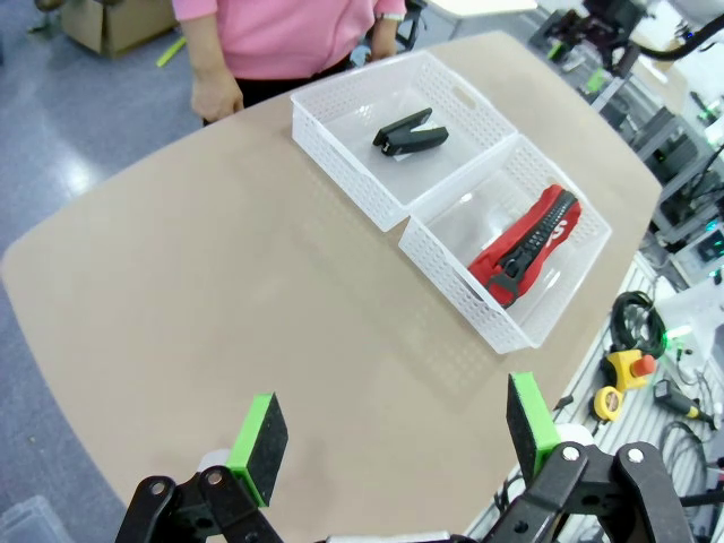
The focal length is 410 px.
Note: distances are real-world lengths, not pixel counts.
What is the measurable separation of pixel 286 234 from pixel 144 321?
195mm

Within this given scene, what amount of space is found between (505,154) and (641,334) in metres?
0.538

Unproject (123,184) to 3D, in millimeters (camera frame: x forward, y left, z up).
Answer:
(448, 301, 117)

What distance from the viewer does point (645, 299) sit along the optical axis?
77.5cm

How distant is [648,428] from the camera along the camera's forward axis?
682mm

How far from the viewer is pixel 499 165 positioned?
62.8 cm

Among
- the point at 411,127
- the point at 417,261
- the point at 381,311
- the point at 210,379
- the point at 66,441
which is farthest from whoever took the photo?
the point at 66,441

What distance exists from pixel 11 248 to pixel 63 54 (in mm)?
2163

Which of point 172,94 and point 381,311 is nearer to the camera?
point 381,311

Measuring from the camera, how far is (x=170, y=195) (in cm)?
46.2

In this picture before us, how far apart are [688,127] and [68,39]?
3412 mm

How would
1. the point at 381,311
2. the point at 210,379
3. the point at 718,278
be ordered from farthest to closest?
the point at 718,278, the point at 381,311, the point at 210,379

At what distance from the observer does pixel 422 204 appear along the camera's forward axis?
0.463 meters

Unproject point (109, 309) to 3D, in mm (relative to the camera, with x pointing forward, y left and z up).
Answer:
(385, 274, -34)

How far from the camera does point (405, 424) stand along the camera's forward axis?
427mm

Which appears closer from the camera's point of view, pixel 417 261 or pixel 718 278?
pixel 417 261

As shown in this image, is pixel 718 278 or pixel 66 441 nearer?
pixel 718 278

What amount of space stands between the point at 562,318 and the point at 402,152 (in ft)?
1.115

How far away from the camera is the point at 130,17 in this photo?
5.061 ft

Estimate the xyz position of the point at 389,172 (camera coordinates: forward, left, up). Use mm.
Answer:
(567, -38, 149)

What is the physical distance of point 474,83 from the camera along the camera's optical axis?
29.38 inches

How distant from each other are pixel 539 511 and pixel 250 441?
3.19 inches

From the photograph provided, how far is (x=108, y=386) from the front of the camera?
0.353m
